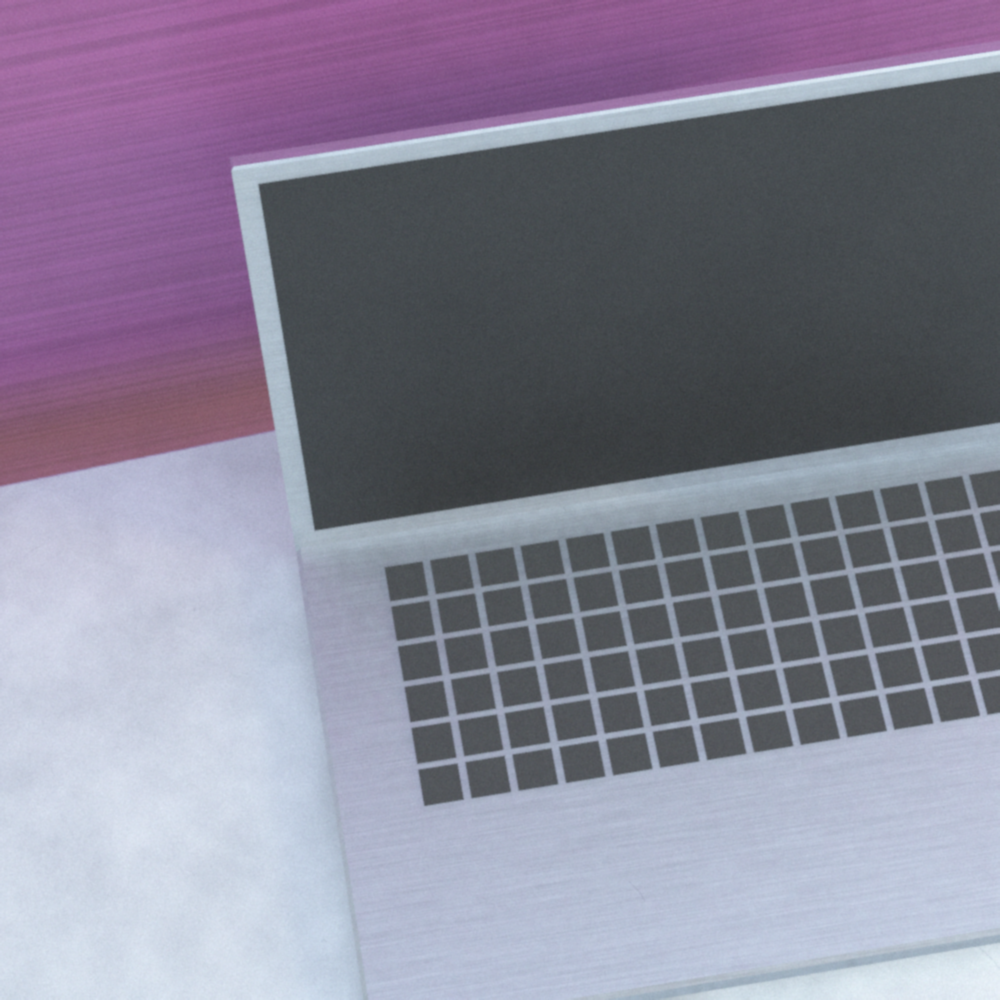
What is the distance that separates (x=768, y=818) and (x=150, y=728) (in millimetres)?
254

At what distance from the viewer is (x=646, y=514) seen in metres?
1.37

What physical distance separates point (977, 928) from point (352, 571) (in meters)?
0.29

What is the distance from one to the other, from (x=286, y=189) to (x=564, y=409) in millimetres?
166

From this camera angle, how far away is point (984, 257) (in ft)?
4.30

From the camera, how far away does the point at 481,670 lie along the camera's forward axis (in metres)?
1.34

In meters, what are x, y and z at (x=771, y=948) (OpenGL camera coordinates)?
(0.104, -0.173, -1.267)

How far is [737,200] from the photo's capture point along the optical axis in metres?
1.27

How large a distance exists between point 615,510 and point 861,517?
102 mm

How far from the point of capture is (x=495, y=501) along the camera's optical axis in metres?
1.37

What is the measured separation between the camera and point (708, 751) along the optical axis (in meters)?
1.31

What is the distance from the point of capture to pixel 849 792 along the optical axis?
51.22 inches

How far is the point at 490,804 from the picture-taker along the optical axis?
4.279 ft

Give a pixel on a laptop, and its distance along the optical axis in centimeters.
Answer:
(651, 526), 136.9 centimeters

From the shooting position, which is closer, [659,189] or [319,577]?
[659,189]

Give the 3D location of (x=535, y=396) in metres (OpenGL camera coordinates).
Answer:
(0.014, 0.042, -1.329)

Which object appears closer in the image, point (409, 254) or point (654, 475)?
point (409, 254)
